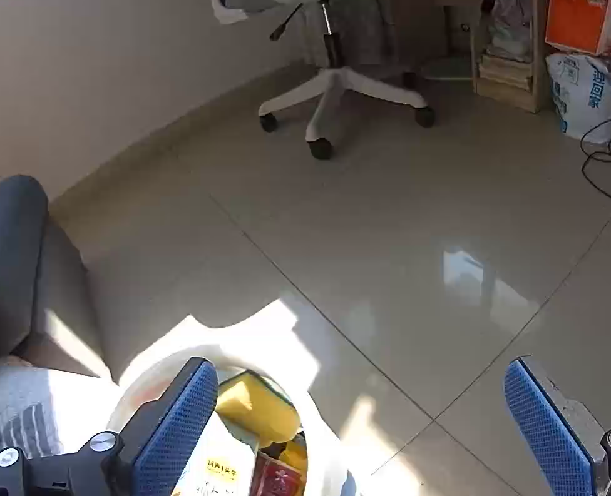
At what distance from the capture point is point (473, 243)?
661mm

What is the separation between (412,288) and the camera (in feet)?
2.08

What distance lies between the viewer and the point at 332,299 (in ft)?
2.19

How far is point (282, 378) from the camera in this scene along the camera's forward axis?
0.24 m

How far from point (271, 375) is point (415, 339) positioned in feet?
1.22

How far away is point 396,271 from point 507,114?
0.66 metres

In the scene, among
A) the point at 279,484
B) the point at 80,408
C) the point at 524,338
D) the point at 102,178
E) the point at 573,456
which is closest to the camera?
the point at 573,456

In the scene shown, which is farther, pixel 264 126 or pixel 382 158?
pixel 264 126

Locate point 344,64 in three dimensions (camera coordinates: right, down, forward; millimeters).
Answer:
(101, -552, 1064)

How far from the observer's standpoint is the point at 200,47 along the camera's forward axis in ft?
4.14

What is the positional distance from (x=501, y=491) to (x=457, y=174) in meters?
0.66

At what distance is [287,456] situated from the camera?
292 mm

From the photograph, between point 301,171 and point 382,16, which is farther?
point 382,16

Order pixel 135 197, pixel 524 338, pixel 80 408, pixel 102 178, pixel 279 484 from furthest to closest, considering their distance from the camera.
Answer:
pixel 102 178, pixel 135 197, pixel 524 338, pixel 80 408, pixel 279 484

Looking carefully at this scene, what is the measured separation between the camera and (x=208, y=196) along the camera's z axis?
1028 mm

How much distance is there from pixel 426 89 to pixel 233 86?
73.0 cm

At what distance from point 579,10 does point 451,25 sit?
782mm

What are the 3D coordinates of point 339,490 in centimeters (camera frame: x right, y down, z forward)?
(1.9, 17.8, 24.3)

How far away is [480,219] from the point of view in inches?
27.46

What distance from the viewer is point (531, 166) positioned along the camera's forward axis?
30.26 inches

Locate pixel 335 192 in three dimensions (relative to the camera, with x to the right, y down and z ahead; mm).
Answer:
(67, -128, 883)

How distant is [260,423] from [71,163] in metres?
1.34

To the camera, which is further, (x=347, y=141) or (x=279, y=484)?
(x=347, y=141)
